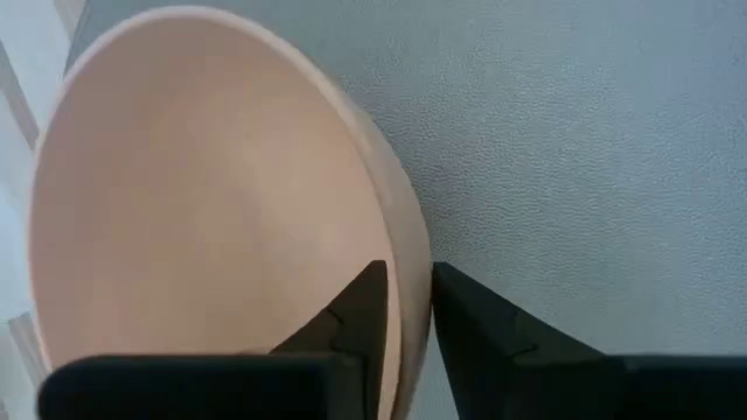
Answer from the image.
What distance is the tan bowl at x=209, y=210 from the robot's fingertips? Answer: 9.5 cm
